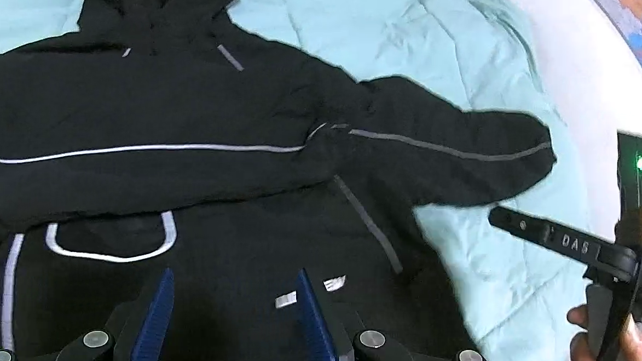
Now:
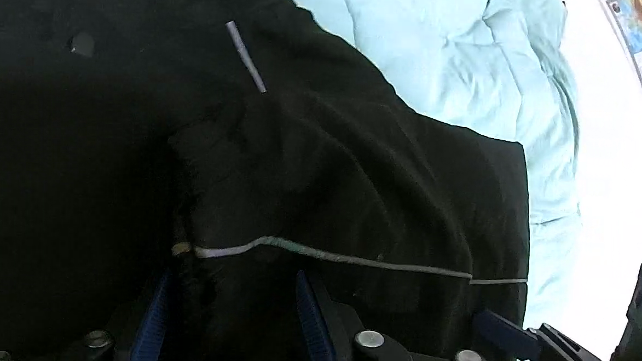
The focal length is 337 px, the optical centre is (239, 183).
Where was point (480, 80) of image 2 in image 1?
[412, 41]
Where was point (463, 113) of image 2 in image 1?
[402, 66]
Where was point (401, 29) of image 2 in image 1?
[335, 28]
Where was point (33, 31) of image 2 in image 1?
[151, 57]
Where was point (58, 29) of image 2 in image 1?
[160, 56]
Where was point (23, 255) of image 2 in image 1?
[160, 110]
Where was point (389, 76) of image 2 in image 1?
[324, 54]
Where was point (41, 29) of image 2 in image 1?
[154, 56]
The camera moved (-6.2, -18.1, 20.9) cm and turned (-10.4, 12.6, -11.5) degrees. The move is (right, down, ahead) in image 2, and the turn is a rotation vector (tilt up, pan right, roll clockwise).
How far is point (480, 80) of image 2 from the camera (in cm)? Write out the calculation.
Match in image 1: (412, 41)
Lens distortion: too large to triangulate
Estimated depth ≈ 37.9 cm
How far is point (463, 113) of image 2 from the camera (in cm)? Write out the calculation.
Match in image 1: (402, 66)
Lens distortion: too large to triangulate
Estimated depth ≈ 35.4 cm
